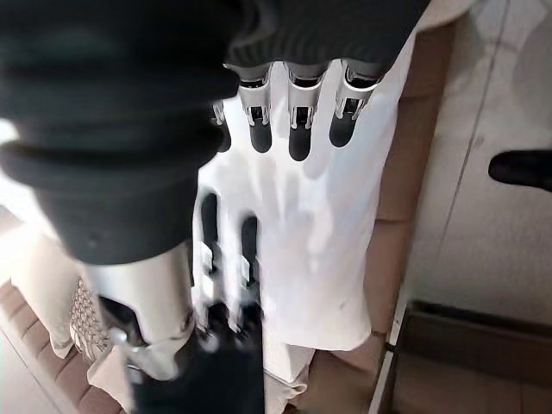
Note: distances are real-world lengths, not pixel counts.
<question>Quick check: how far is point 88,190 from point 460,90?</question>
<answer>The distance of point 88,190 from point 460,90 is about 30.6 in.</answer>
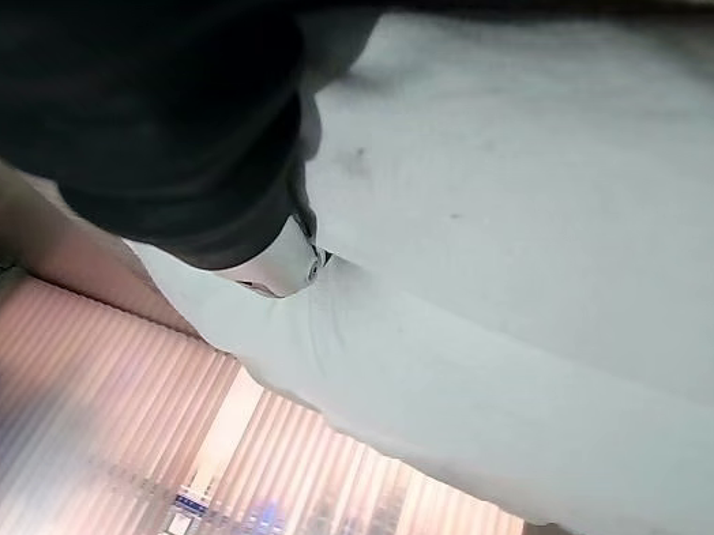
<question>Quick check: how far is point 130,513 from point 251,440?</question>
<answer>The distance of point 130,513 from point 251,440 is about 19.9 in.</answer>
